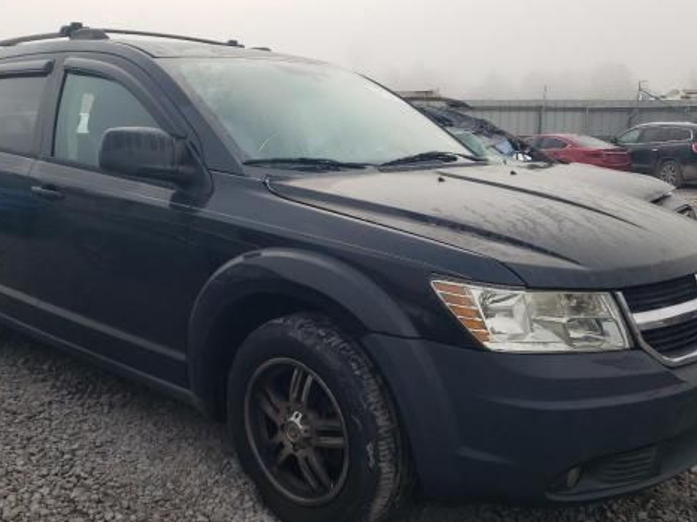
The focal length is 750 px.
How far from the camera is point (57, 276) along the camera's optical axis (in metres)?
3.43

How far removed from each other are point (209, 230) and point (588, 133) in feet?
80.4

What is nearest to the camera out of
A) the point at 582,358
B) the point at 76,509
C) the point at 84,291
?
the point at 582,358

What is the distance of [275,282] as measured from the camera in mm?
2522

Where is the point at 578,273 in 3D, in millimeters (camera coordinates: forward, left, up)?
(2216, -671, -38)

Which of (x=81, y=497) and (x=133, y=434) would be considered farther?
(x=133, y=434)

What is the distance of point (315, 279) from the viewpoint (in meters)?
2.41

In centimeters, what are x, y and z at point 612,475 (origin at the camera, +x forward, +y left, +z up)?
(228, -80, -65)

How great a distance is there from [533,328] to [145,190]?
1.67 meters

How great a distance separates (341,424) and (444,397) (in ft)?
1.34

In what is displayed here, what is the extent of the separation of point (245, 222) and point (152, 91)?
0.82m

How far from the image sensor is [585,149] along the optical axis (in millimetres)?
16482

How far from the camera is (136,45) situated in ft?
11.0

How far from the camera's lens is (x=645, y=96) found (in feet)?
86.4

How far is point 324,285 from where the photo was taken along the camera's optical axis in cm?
238

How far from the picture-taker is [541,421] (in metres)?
2.12

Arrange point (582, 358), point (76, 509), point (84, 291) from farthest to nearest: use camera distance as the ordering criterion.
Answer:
point (84, 291) → point (76, 509) → point (582, 358)

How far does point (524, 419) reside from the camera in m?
2.13

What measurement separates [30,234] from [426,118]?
2119mm

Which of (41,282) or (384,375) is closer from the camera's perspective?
(384,375)

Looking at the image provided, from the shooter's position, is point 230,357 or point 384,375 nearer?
point 384,375

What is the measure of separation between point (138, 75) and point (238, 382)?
4.58 feet

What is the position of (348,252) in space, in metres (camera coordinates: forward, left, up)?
(2.39, 0.00, 0.03)
